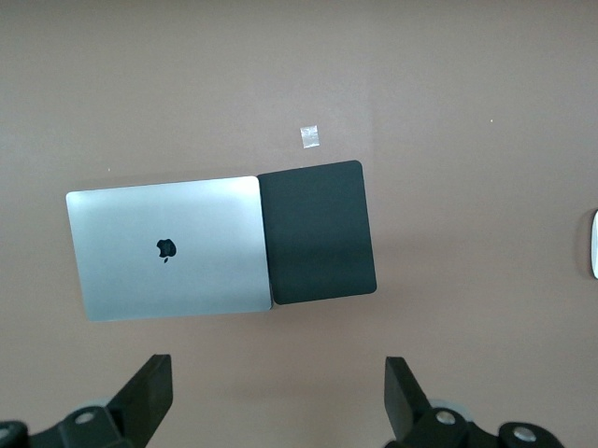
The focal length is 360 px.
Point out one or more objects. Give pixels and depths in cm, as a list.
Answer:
- small pale scrap [308, 136]: 53.5 cm
- closed silver laptop [168, 246]: 55.1 cm
- black mat [319, 232]: 55.3 cm

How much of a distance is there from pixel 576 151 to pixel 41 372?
3.018 feet

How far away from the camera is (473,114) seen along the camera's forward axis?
52.1 centimetres

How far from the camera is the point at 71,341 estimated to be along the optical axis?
1.967ft

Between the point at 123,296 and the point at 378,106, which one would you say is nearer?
the point at 378,106

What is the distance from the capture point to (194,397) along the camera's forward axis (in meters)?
0.604

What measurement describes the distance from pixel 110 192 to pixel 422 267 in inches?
19.28

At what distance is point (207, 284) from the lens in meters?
0.557

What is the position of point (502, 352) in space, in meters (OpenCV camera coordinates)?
(0.318, 0.198, 0.571)

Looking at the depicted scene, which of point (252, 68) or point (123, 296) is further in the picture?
point (123, 296)

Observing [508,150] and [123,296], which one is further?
[123,296]

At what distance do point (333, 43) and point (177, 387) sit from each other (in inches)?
23.49

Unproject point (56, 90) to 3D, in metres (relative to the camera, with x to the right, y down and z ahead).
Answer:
(-0.370, -0.208, 0.541)

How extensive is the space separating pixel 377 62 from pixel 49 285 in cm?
62.3

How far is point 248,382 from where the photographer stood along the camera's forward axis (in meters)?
0.596

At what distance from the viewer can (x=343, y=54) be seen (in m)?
0.517

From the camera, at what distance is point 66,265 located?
1.905 ft

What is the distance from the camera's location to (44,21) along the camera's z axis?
527 mm
